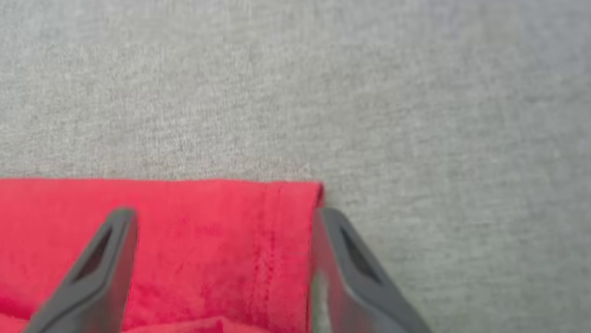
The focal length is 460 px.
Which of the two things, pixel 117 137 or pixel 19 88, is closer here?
pixel 117 137

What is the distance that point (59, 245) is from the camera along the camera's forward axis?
14.9 centimetres

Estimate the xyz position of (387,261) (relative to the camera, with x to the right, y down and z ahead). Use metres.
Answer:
(0.028, 0.029, 0.142)

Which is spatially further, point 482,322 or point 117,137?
point 117,137

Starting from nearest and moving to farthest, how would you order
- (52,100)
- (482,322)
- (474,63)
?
(482,322) → (474,63) → (52,100)

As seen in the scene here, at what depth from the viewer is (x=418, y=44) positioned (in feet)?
0.562

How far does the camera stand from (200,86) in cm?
17.9

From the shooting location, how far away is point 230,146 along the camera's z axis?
165 mm

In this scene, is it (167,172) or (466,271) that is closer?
(466,271)

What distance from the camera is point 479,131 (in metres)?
0.154

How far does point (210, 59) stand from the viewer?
0.605 ft

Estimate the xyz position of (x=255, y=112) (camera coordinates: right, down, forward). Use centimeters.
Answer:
(-1.5, -2.0, 16.9)

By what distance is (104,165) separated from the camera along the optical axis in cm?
17.1

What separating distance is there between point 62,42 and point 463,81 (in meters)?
0.177

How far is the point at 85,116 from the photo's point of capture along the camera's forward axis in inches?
7.22

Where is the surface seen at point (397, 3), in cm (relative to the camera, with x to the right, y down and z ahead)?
(3.7, -6.1, 18.1)

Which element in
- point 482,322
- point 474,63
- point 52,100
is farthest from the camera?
point 52,100

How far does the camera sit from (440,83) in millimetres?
163

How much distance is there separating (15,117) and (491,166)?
19.3 centimetres

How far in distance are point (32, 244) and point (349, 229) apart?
0.119 m

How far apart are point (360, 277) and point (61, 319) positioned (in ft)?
0.176

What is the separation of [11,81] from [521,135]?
21.5 cm

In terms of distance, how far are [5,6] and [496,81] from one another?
0.808ft
